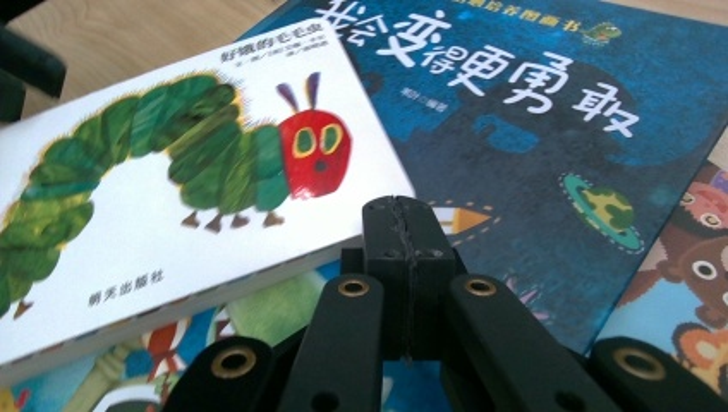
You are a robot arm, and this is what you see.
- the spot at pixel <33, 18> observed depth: 37.1cm
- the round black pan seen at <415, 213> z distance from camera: can't see any round black pan
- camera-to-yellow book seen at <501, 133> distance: not in frame
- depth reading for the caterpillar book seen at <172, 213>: 13.2cm
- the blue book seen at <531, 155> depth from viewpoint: 13.1cm
